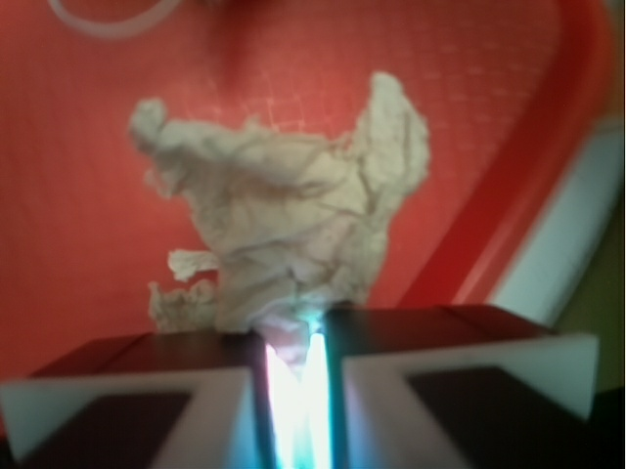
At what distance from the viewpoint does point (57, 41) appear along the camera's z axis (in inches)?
4.50

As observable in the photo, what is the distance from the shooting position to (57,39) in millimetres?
114

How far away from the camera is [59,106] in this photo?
0.384 feet

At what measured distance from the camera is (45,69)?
11.5 centimetres

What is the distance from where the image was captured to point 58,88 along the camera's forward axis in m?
0.12

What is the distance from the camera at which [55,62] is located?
11.5 centimetres

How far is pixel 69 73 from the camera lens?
11.6cm
